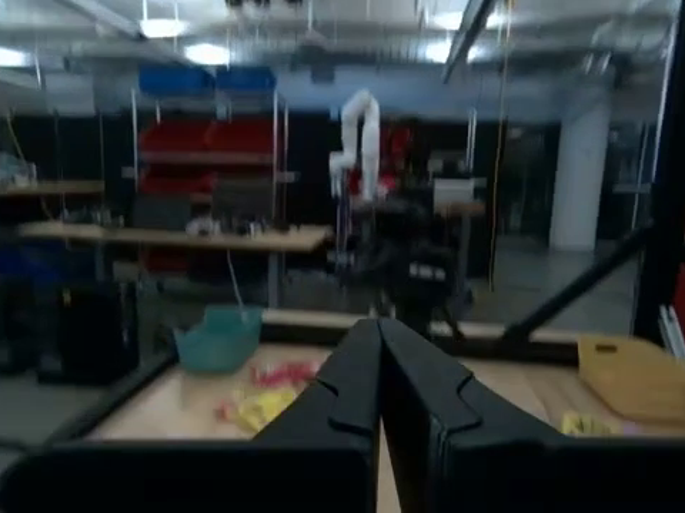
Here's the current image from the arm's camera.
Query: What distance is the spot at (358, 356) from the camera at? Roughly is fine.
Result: about 8 cm
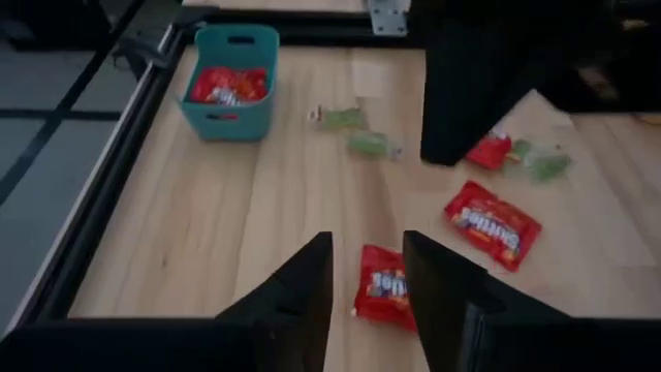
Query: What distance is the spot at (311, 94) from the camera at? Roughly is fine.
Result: about 44 cm
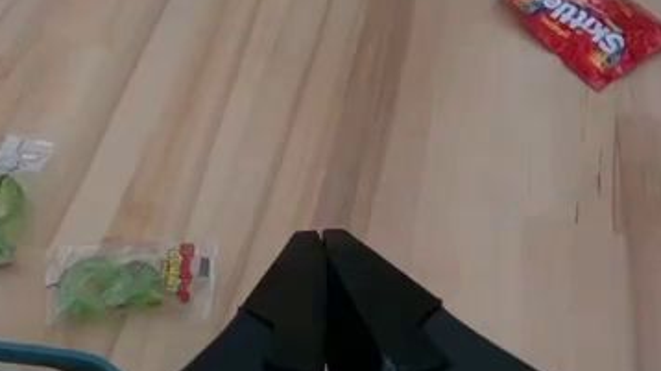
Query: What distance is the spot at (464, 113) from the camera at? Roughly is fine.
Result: about 32 cm
